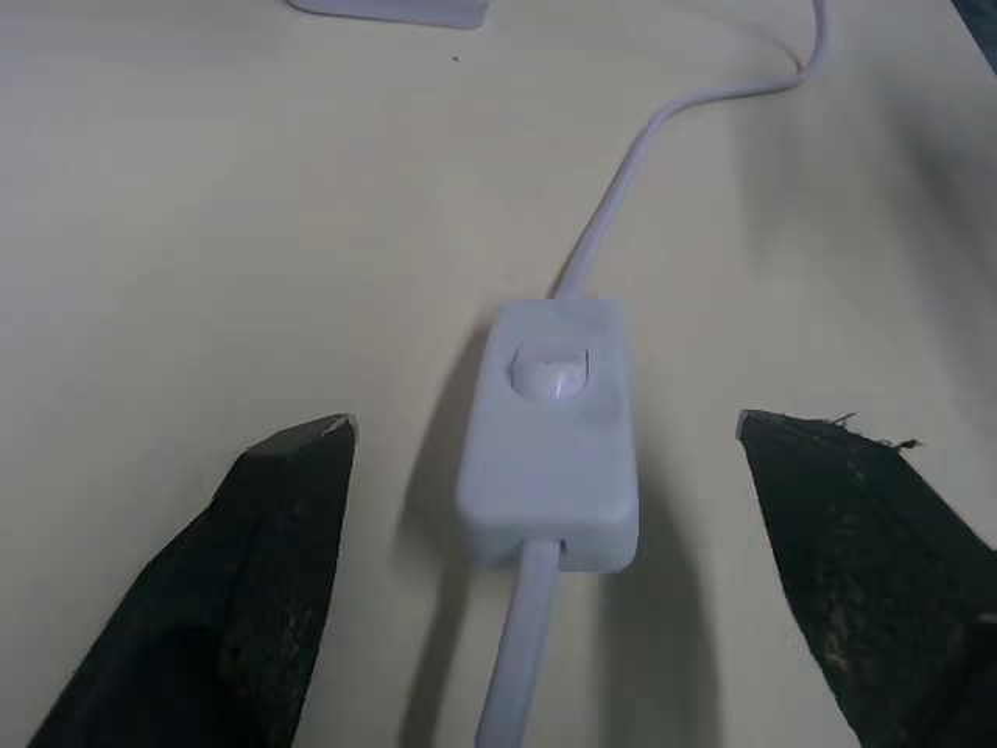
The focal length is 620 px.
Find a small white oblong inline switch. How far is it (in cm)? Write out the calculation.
Location: (552, 365)
Endpoints: (511, 370), (588, 370)
Size in the image = 588 - 511 = 77 px
Physical size ≈ 1.3 cm
Distance = focal length * physical size / size in the image = 620 * 1.3 / 77 = 10.5 cm
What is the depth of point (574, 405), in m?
0.098
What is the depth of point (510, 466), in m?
0.090
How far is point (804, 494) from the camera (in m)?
0.081
